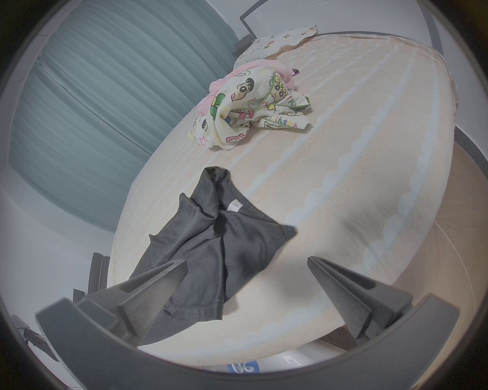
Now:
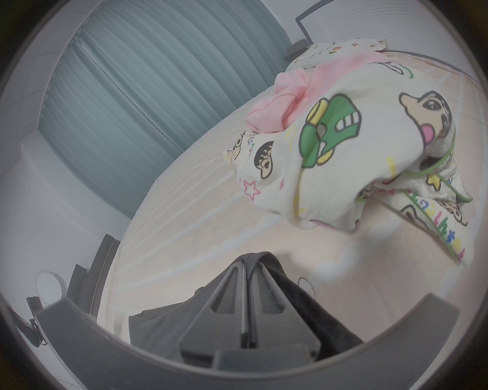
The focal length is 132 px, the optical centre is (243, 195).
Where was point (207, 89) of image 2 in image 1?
[166, 92]
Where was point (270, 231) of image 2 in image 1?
[216, 158]
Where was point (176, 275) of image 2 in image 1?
[170, 209]
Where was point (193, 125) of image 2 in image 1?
[157, 127]
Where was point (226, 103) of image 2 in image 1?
[185, 102]
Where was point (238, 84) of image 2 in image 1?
[194, 83]
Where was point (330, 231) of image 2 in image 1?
[239, 146]
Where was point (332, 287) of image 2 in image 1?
[240, 162]
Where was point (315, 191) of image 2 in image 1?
[217, 124]
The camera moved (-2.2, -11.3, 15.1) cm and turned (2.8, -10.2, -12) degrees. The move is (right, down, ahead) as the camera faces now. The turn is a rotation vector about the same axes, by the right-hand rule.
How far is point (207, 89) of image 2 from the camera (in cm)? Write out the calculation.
Same point in image 1: (166, 92)
Lens distortion: too large to triangulate
Estimated depth ≈ 105.7 cm
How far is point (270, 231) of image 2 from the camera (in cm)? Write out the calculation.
Same point in image 1: (216, 158)
Lens distortion: small
With the camera's turn undone = (216, 158) rotated by (-2.8, 10.2, 12) degrees = (247, 163)
Shift in y = 163 − 231 = -68 px
Pixels from centre = 163 − 195 = -32 px
Depth = (focal length × move down − pixels from centre × move ahead) / shift = (132 × (-11.3) − (-32) × 15.1) / (-68) = (-1491.6 − (-483.2)) / (-68) = -1008.4 / (-68) = 14.8 cm
